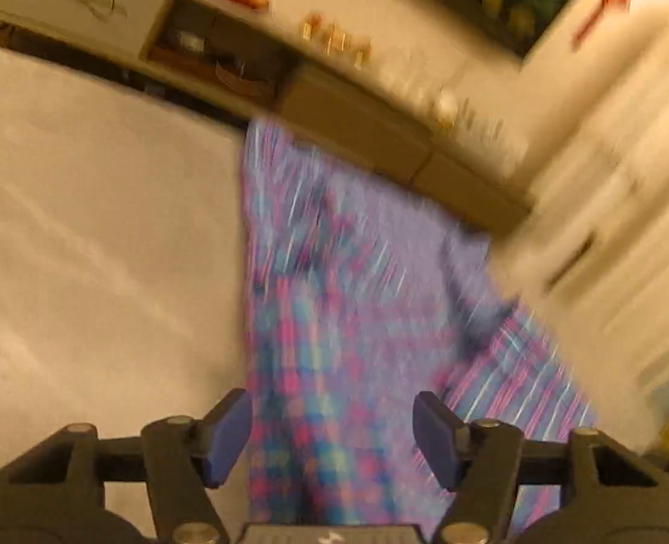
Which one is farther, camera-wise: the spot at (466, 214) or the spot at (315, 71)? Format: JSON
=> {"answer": "spot at (466, 214)"}
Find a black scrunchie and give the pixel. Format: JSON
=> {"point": null}
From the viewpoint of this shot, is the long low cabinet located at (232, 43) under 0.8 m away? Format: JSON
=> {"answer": false}
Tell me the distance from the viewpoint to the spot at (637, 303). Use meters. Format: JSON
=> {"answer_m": 1.82}
